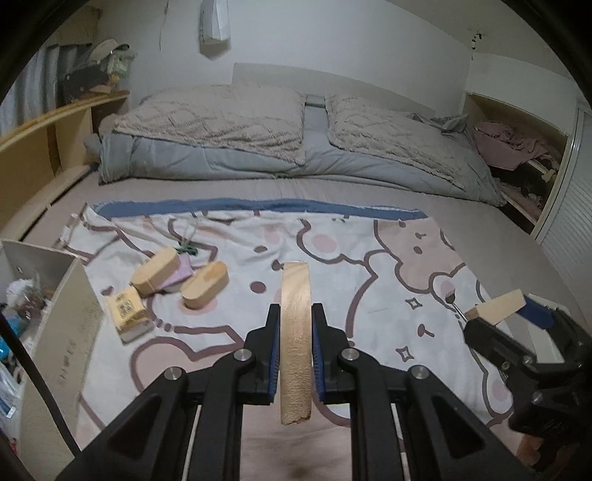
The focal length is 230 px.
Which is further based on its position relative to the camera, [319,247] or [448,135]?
[448,135]

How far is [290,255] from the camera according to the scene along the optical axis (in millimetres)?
402

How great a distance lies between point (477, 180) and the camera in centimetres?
84.0

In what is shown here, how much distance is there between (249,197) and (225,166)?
0.548 feet

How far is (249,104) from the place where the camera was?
0.708m

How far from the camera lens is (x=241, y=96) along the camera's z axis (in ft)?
2.395

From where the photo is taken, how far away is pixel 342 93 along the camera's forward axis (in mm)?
907

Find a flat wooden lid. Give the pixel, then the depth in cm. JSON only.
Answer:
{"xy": [295, 333], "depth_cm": 10.5}

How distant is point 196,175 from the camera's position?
63.3 centimetres

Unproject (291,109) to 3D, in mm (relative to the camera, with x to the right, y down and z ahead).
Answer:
(-10, -556, 748)

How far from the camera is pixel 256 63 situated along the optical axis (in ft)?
2.530

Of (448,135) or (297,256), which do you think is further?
(448,135)

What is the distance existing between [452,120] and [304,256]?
4.422ft

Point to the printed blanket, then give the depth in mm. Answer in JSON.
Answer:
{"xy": [333, 266], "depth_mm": 397}

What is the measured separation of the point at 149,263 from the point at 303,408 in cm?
32.4

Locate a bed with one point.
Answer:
(500,252)

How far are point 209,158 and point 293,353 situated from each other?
27.10 inches

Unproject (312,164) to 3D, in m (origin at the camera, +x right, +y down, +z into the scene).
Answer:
(0.063, -0.304, 0.725)

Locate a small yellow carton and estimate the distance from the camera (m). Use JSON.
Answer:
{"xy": [130, 315], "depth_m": 0.241}

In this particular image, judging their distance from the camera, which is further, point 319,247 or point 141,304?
point 319,247

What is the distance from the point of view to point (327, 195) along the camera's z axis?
655 mm
